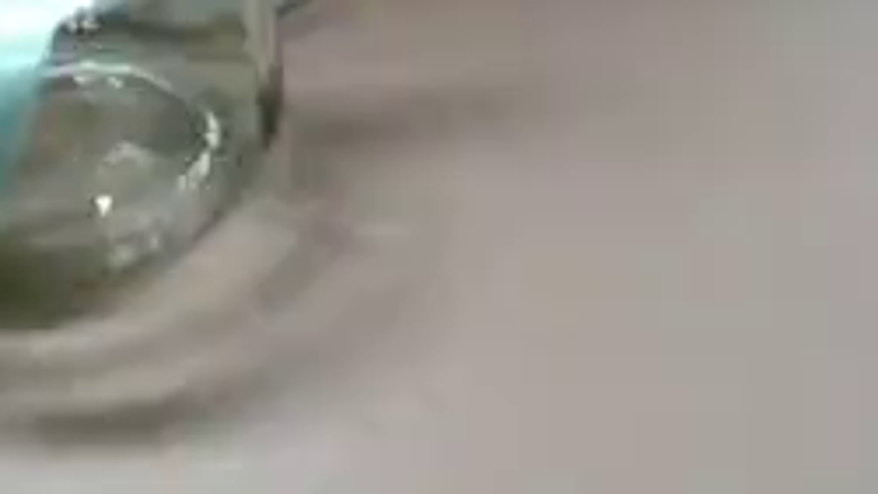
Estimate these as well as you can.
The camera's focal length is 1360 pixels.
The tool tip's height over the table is 1.6 centimetres.
